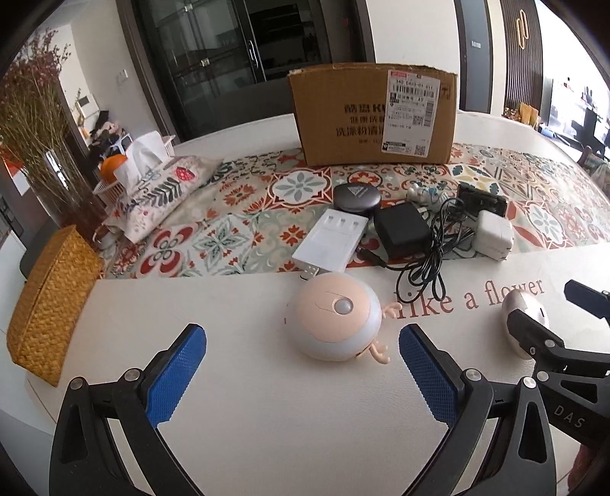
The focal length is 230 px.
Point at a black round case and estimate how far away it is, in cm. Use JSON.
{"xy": [357, 197], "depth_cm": 24.2}
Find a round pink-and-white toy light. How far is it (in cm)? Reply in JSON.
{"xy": [336, 324], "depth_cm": 15.2}
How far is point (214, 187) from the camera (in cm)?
38.0
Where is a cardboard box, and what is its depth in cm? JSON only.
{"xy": [376, 115], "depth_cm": 26.4}
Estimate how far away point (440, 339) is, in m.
0.157
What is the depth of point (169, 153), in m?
0.497
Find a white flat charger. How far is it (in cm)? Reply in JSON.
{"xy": [332, 240], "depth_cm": 22.2}
